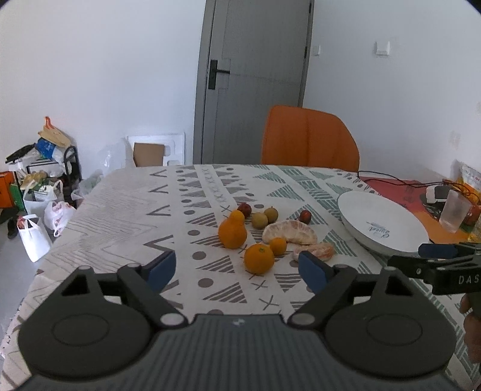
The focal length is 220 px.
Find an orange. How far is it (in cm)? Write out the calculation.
Position in the image: (258, 257)
Endpoints: (259, 243), (259, 274)
Apparent size = 274 - 243 = 31 px
Actual size ≈ 3.8 cm
Distance = focal length × actual size / apparent size = 220 × 3.8 / 31 = 27.0 cm
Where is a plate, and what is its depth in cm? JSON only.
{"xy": [383, 226], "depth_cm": 38.5}
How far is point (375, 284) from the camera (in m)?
0.08
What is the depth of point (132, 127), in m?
1.51
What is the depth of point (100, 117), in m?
1.39
